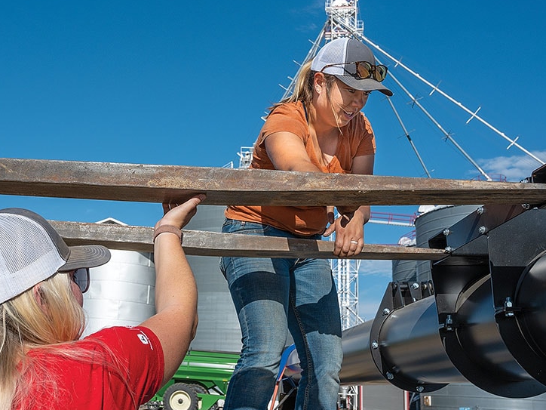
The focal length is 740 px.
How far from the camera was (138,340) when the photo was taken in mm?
1299

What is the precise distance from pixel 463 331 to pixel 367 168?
2.29 feet

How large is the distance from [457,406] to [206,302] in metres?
7.21

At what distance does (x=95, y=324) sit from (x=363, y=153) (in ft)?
56.8

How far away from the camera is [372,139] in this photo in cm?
284

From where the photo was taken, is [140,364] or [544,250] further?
[544,250]

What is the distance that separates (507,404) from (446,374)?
15.8 m

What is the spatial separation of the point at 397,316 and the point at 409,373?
250 mm

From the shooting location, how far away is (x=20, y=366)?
114 centimetres

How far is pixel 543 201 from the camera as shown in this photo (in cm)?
171

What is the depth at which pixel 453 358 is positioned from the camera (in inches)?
97.3

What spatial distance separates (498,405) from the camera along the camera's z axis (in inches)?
692

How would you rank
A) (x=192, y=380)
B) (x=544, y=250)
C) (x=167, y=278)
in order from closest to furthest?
(x=167, y=278) < (x=544, y=250) < (x=192, y=380)

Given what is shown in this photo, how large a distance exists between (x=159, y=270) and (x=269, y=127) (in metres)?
1.08

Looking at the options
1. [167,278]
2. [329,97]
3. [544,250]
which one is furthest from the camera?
[329,97]

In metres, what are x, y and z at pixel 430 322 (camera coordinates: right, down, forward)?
(0.60, 0.44, 2.79)

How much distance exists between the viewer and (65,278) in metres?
1.28

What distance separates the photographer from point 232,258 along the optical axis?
8.37 feet

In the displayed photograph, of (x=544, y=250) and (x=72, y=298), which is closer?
(x=72, y=298)

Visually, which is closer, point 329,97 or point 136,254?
point 329,97

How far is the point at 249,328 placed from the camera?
7.95 ft

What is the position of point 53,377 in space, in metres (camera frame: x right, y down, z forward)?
(-0.33, 0.26, 1.15)

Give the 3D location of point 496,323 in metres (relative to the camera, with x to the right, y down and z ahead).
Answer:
(0.65, 0.34, 2.11)
